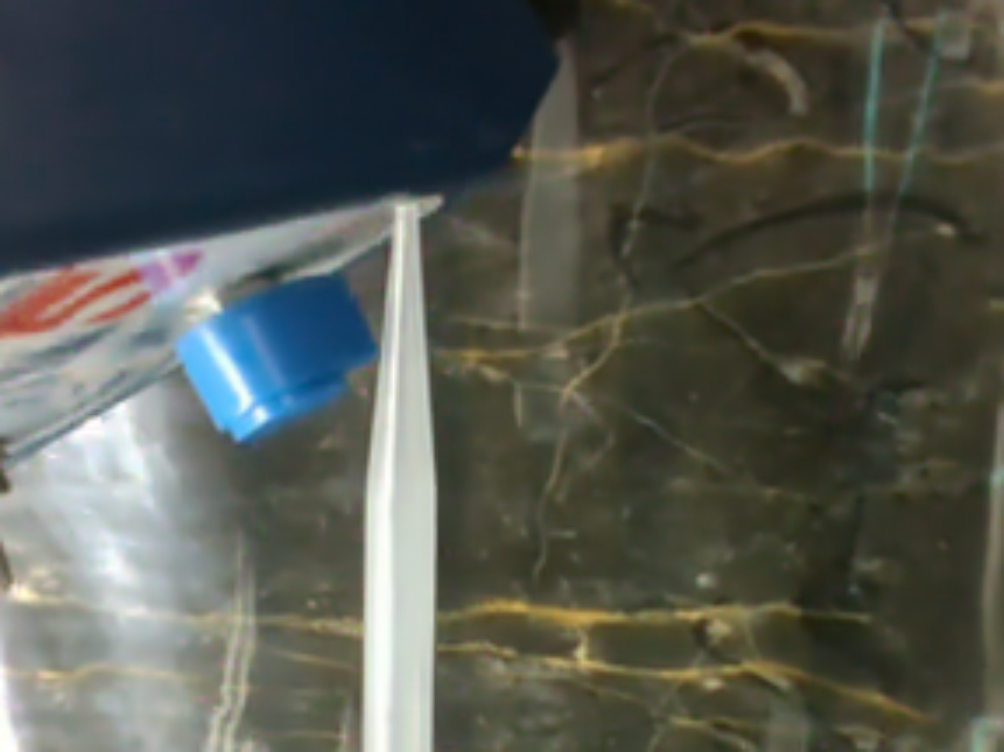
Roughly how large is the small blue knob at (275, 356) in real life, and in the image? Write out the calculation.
Actual size: about 2.4 cm
Opposite edges: (201, 394), (361, 314)
Size in the image = sqrt((361 - 201)^2 + (394 - 314)^2) = 179 px
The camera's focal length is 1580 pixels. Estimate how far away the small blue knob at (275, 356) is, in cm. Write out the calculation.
Depth = focal length * actual size / size in the image = 1580 * 2.4 / 179 = 21.2 cm
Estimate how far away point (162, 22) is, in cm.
16.2
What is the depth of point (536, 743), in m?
0.35
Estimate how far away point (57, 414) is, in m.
0.24
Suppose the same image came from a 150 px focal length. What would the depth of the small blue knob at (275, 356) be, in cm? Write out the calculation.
Depth = focal length * actual size / size in the image = 150 * 2.4 / 179 = 2.0 cm
